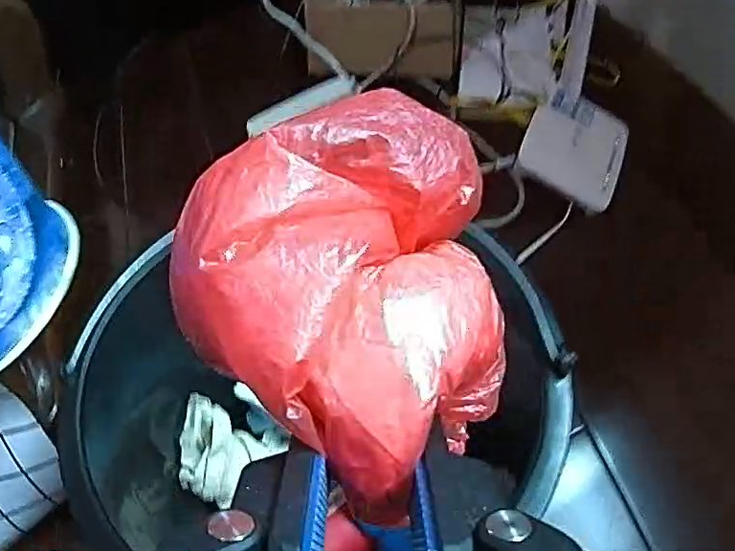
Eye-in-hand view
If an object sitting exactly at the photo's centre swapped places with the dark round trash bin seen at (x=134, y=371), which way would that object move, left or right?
Left
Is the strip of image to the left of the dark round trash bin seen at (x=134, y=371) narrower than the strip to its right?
Yes
